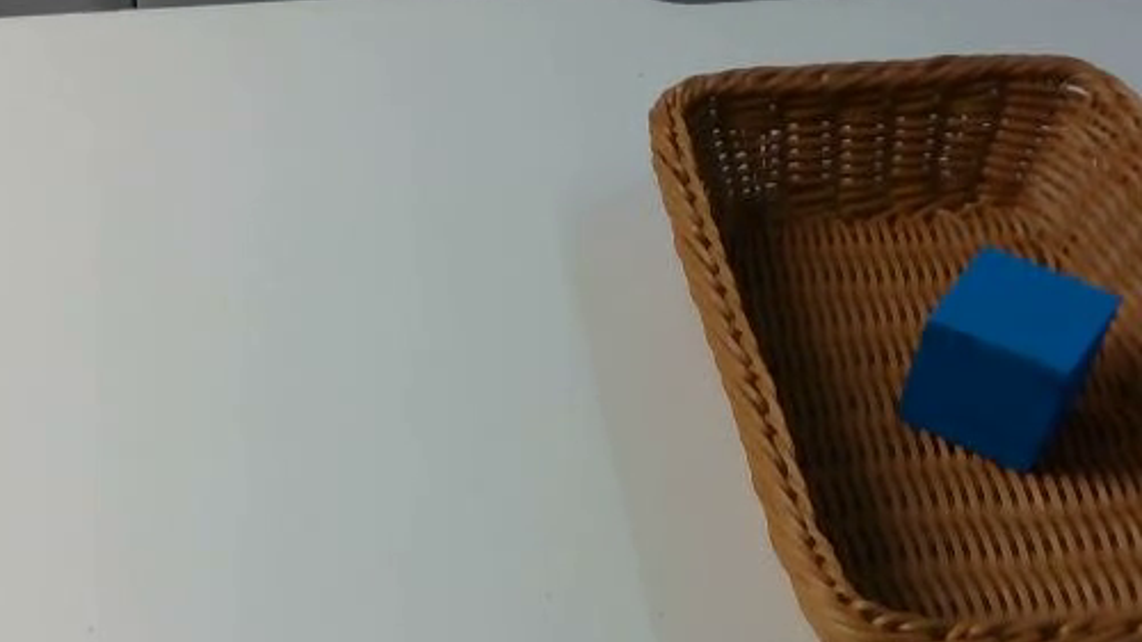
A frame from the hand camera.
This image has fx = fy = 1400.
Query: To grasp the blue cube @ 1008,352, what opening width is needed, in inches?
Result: 2.2 inches
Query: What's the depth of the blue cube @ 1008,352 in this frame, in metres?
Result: 0.493 metres
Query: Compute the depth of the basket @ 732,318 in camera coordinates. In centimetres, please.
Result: 51.6 centimetres
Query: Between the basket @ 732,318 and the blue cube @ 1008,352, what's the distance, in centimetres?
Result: 9.5 centimetres
